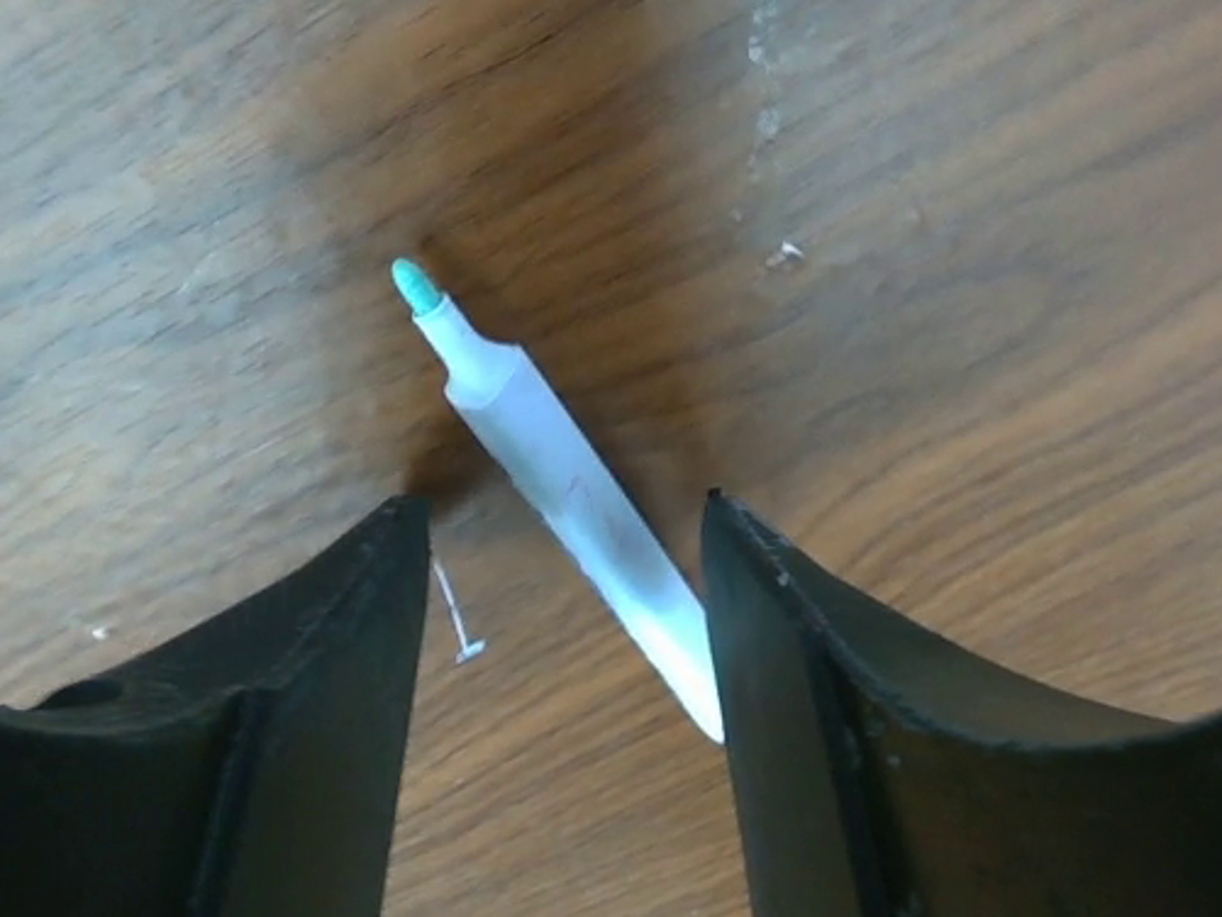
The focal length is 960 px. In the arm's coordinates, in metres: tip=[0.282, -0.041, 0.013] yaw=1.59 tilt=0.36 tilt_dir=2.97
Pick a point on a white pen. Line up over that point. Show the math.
White pen: at (498, 391)
Spot straight below the gripper: (560, 502)
Error right in the picture ≈ -0.009 m
Error up in the picture ≈ 0.021 m
Picture right, in the arm's axes = (cos(yaw), sin(yaw)) = (cos(1.59), sin(1.59)) = (-0.019, 1.000)
Picture up, in the arm's axes = (-sin(yaw), cos(yaw)) = (-1.000, -0.019)
Move = error right × picture right + error up × picture up = -0.009 × (-0.019, 1.000) + 0.021 × (-1.000, -0.019) = (-0.021, -0.009) m
New position = tip + move = (0.282, -0.041) + (-0.021, -0.009) = (0.261, -0.050) m
Length of the move = √((-0.021)² + (-0.009)²) = 0.023 m
Lined up to begin with (within 0.02 m)? 0.023 ≥ 0.02, so no
